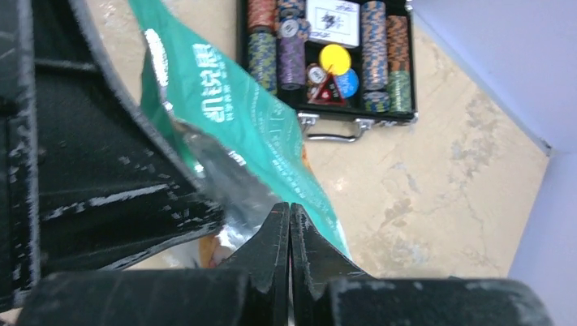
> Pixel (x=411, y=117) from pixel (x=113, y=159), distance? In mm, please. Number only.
527
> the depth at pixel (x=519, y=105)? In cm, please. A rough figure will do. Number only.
71
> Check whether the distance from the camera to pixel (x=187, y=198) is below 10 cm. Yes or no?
no
